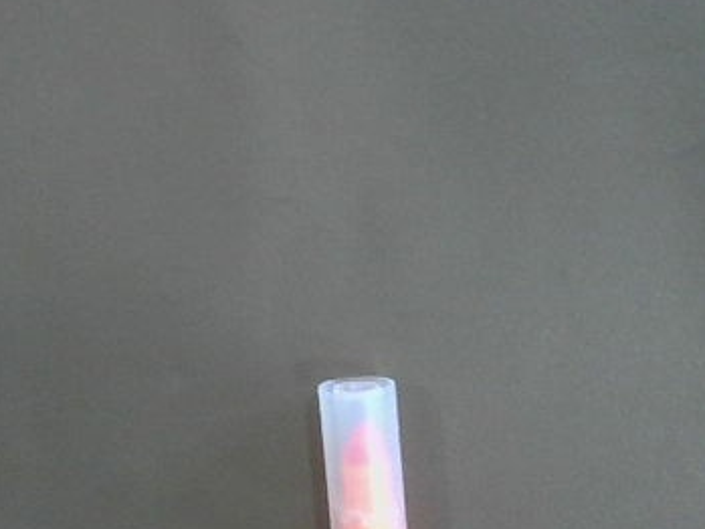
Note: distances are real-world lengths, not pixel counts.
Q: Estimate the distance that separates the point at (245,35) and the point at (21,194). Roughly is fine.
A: Roughly 2 in.
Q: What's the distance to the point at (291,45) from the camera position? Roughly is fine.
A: Roughly 8 in.
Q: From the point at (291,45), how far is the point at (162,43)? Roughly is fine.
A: Roughly 1 in.
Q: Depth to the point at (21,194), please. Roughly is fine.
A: Roughly 7 in.
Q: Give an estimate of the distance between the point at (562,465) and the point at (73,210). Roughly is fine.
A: Roughly 5 in.
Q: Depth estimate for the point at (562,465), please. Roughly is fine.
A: Roughly 8 in.
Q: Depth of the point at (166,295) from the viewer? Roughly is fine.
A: Roughly 8 in.
